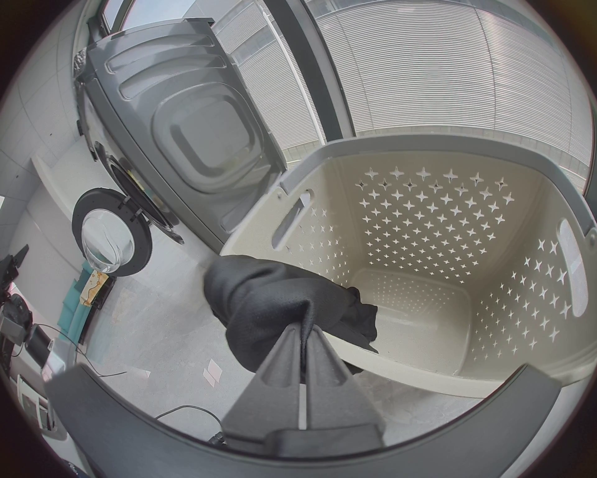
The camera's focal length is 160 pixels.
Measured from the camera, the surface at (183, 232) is 0.376 m away.
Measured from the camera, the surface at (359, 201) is 0.293 m away.
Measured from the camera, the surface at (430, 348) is 0.255 m away.
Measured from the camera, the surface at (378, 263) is 0.394 m away.
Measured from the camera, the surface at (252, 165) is 0.432 m away.
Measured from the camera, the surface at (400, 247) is 0.321 m away.
